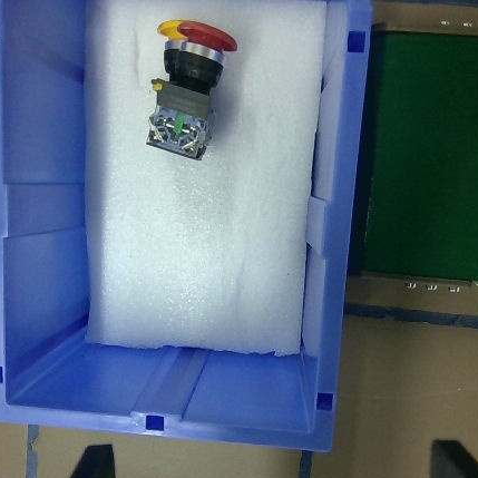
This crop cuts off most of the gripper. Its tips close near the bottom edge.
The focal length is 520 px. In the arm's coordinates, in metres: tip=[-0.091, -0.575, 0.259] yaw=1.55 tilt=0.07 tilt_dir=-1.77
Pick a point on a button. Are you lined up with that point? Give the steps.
Button: at (182, 113)
Spot straight below the gripper: (269, 314)
Offset right in the image ~ -0.053 m
Offset up in the image ~ 0.138 m
Image right, in the arm's axes = (cos(yaw), sin(yaw)) = (cos(1.55), sin(1.55)) = (0.021, 1.000)
Image up, in the arm's axes = (-sin(yaw), cos(yaw)) = (-1.000, 0.021)
Move = offset right * image right + offset up * image up = -0.053 * (0.021, 1.000) + 0.138 * (-1.000, 0.021) = (-0.139, -0.050) m
Target = tip + move = (-0.091, -0.575) + (-0.139, -0.050) = (-0.230, -0.625) m
Length of the move = sqrt((-0.139)**2 + (-0.050)**2) = 0.148 m
Lined up (within 0.02 m)? 0.148 >= 0.02, so no
